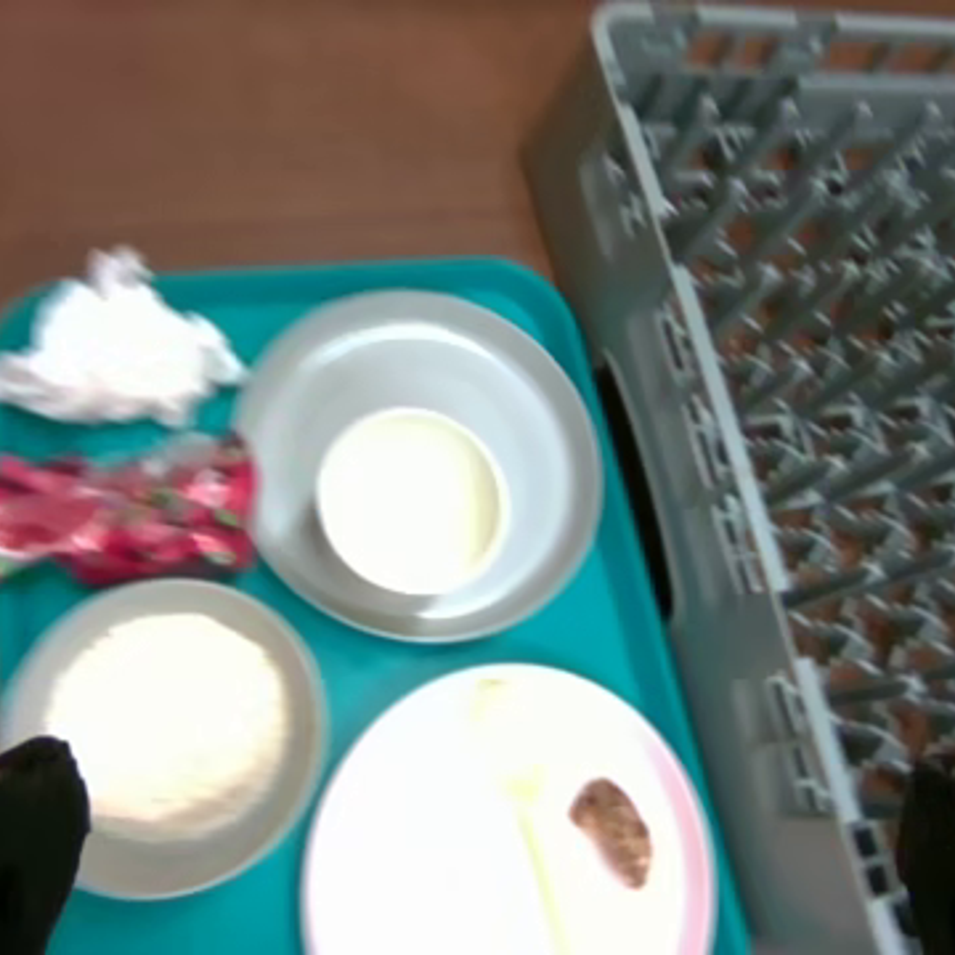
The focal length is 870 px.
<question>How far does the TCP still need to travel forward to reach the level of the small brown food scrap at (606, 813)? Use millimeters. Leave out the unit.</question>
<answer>225</answer>
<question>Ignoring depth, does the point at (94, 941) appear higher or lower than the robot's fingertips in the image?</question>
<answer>lower</answer>
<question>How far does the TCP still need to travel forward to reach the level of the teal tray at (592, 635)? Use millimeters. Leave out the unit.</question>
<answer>293</answer>
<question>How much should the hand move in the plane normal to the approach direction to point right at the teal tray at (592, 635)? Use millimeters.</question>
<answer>right: 51, down: 195</answer>
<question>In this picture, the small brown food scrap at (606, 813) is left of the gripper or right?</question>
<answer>right</answer>
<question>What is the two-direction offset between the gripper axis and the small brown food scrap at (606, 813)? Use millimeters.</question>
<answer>right: 54, down: 248</answer>
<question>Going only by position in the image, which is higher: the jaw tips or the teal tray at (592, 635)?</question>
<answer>the teal tray at (592, 635)</answer>
